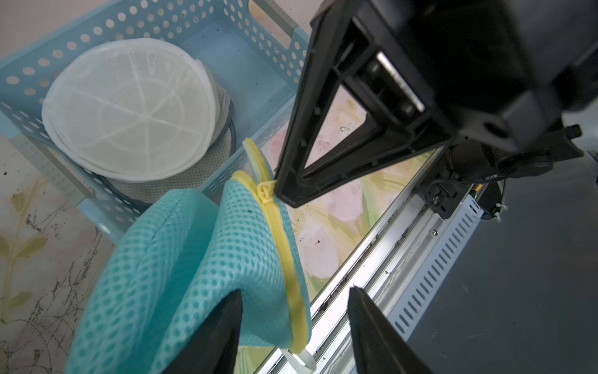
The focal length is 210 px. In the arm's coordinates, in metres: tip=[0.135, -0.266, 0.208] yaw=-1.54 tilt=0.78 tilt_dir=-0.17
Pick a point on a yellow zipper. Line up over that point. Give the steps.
Yellow zipper: pixel (284, 246)
Going straight down, the gripper lands at: (291, 295)
Offset right in the image ≈ -0.004 m
Offset up in the image ≈ 0.022 m
Image right, in the arm's axes = (cos(yaw), sin(yaw)) = (cos(-1.54), sin(-1.54)) = (0.031, -1.000)
Image up, in the arm's axes = (-sin(yaw), cos(yaw)) = (1.000, 0.031)
Move = offset right × image right + offset up × image up = -0.004 × (0.031, -1.000) + 0.022 × (1.000, 0.031) = (0.022, 0.005) m
New position = tip + move = (0.135, -0.266) + (0.022, 0.005) = (0.157, -0.261) m
Distance to move = √(0.022² + 0.005²) = 0.023 m
Already lined up (within 0.02 m)? 0.023 ≥ 0.02, so no
